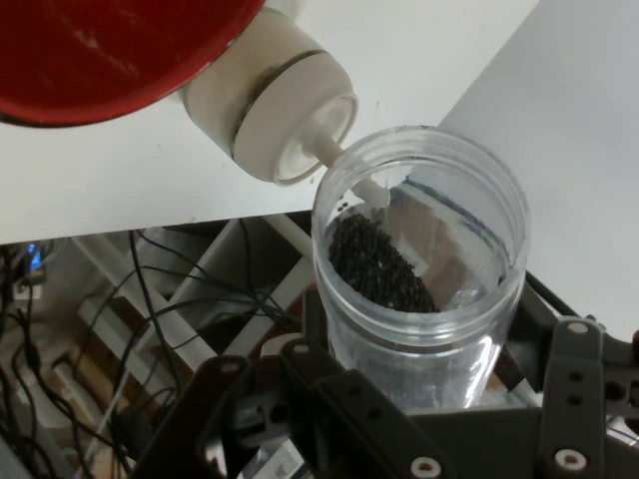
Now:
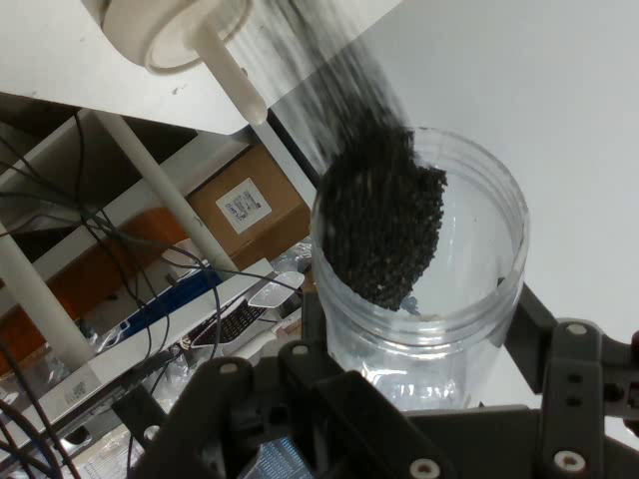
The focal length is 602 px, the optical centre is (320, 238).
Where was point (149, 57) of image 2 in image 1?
[276, 173]
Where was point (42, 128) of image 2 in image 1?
[209, 232]
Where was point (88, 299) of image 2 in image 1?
hidden
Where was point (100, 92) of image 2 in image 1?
[246, 202]
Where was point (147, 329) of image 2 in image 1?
hidden
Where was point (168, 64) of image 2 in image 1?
[293, 174]
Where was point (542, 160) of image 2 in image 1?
out of view
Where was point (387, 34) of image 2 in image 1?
[508, 67]
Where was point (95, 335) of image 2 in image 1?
hidden
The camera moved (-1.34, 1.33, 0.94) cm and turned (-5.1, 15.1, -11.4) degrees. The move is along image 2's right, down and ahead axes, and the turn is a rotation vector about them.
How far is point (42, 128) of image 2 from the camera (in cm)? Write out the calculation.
Same point in image 1: (209, 232)
Lens distortion: small
With the camera's turn undone = (209, 232) rotated by (5.1, -15.1, 11.4) degrees = (41, 134)
Shift in y = 134 − 128 = 6 px, too small to triangulate
Depth ≈ 154.3 cm
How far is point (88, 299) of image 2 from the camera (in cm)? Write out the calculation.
Same point in image 1: hidden, so can't triangulate
Depth ≈ 131.9 cm
